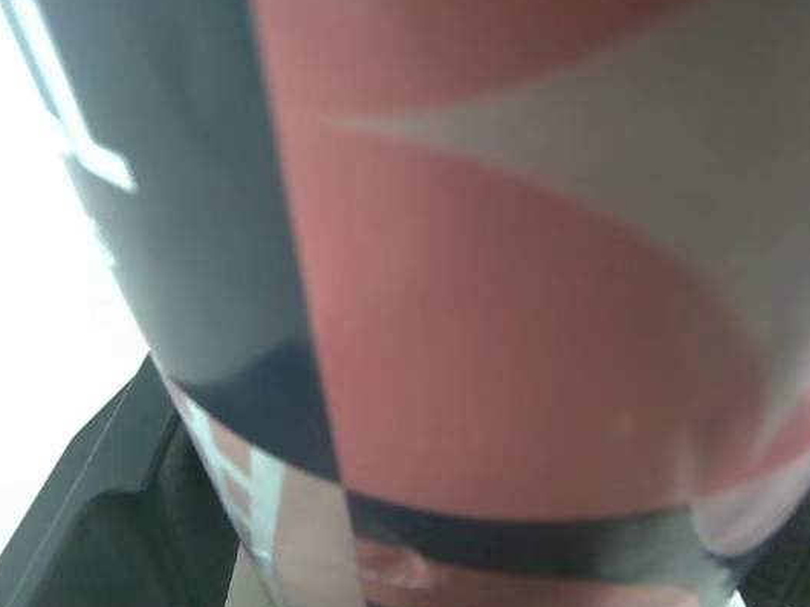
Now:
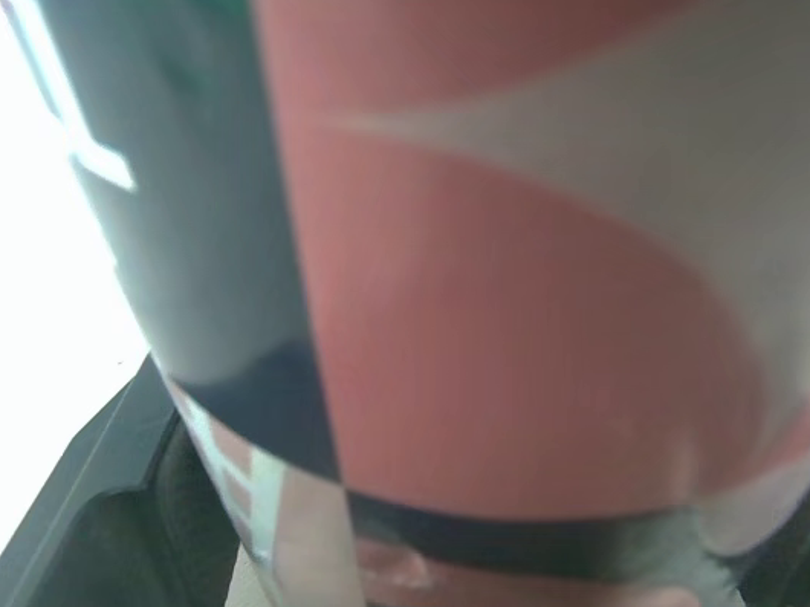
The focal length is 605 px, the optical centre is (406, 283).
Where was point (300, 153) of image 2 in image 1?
moved
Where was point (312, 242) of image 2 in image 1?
moved
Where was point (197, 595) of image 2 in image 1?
on the gripper
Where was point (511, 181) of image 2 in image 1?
moved
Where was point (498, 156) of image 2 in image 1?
moved
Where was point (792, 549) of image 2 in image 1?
on the gripper
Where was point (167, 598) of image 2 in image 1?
on the gripper
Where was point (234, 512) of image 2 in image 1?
on the gripper
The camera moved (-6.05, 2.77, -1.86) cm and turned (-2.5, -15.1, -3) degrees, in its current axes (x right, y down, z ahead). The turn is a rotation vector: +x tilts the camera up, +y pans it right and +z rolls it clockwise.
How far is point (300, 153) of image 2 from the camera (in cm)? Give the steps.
Same point in image 1: it moved, so can't triangulate
Estimated depth ≈ 4.0 cm
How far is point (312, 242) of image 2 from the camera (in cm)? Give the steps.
Same point in image 1: it moved, so can't triangulate
Estimated depth ≈ 4.3 cm
